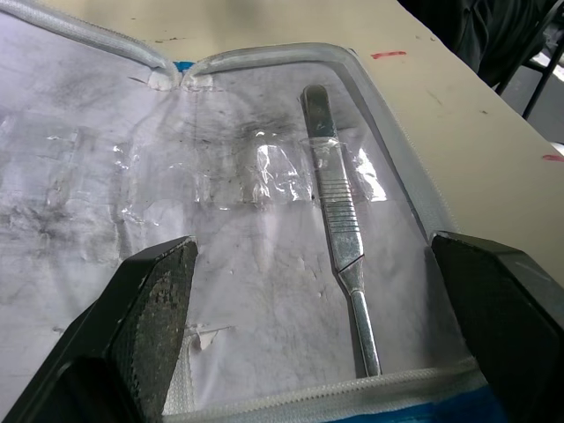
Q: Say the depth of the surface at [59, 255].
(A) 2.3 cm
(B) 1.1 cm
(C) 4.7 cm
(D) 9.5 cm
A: (D) 9.5 cm
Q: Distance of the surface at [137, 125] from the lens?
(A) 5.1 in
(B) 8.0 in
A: (A) 5.1 in
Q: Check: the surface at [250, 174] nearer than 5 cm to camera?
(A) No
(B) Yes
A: (A) No
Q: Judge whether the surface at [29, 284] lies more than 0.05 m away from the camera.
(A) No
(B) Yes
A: (B) Yes
